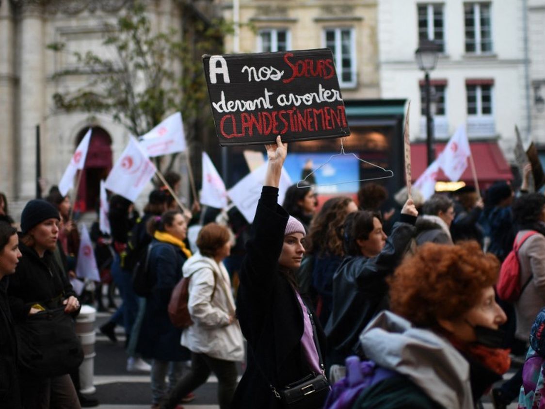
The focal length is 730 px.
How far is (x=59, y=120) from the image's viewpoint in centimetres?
2999

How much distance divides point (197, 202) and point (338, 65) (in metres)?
17.1

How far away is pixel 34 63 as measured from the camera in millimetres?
29650

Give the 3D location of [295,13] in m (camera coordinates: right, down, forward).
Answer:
(0.89, -7.51, 28.86)

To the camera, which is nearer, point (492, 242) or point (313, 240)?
point (313, 240)

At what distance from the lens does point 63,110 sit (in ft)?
96.4

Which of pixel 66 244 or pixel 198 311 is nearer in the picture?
pixel 198 311

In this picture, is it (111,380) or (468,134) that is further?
(468,134)

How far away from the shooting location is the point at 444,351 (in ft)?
7.53

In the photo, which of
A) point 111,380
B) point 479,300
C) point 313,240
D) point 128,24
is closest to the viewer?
point 479,300

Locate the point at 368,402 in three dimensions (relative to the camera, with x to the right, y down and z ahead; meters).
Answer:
(0.30, 0.63, 2.32)

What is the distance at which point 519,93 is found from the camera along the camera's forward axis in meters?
28.5

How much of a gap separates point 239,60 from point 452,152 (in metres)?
7.88

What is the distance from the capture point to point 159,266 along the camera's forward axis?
23.6 feet

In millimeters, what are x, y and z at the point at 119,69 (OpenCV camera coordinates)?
(-5131, -4509, 24677)

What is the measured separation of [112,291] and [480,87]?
19705 mm

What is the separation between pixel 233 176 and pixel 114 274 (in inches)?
259

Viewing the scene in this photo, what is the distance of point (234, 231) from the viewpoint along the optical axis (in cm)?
1143

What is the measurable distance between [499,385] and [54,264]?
14.7 ft

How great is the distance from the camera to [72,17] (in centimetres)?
2981

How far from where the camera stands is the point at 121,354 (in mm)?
9757

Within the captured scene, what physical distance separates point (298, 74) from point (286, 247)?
111 centimetres

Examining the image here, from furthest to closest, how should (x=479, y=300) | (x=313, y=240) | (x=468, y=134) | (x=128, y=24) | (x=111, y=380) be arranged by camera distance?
(x=468, y=134)
(x=128, y=24)
(x=111, y=380)
(x=313, y=240)
(x=479, y=300)
